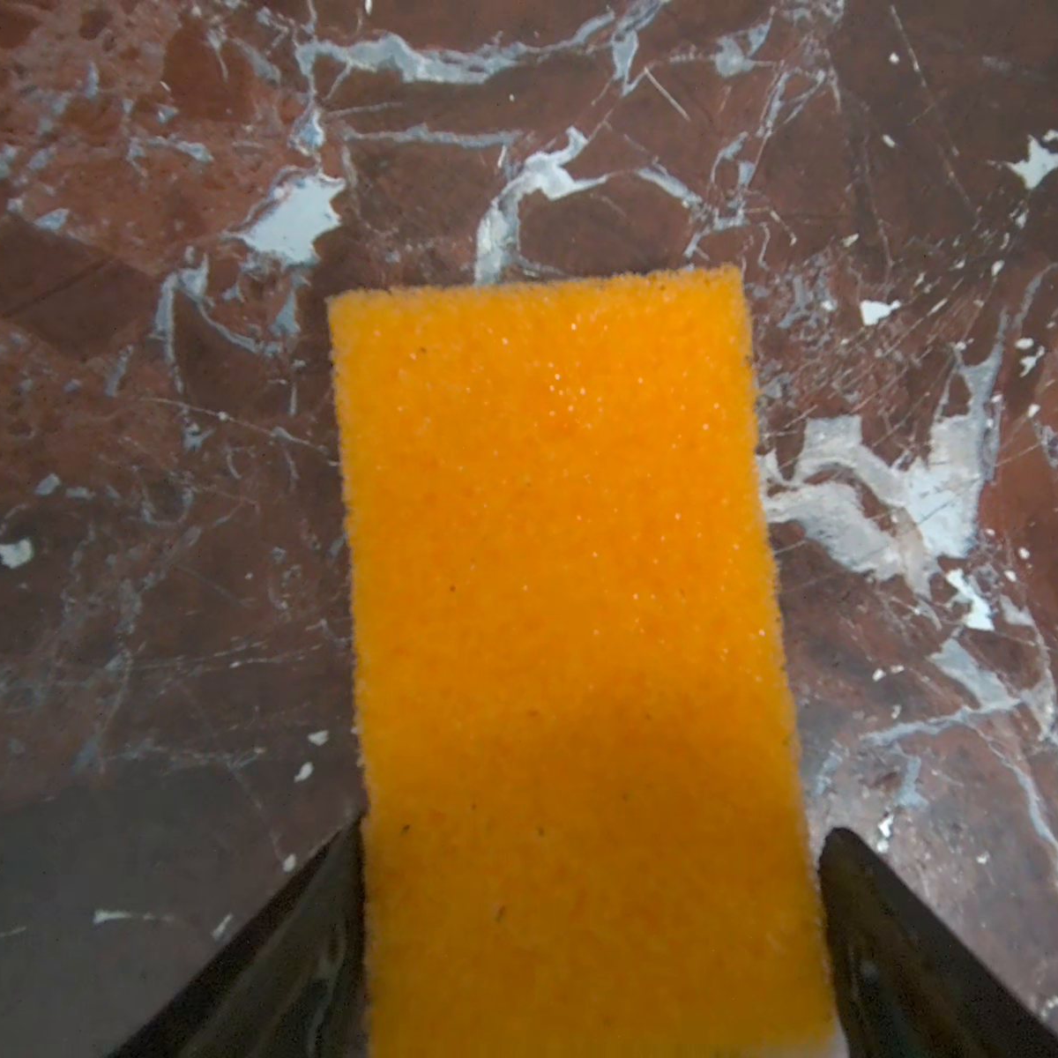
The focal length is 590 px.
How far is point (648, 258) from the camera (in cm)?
12.2
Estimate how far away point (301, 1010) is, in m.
0.076
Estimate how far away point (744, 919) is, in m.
0.091
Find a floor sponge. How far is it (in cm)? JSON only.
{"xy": [566, 641], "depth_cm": 9.4}
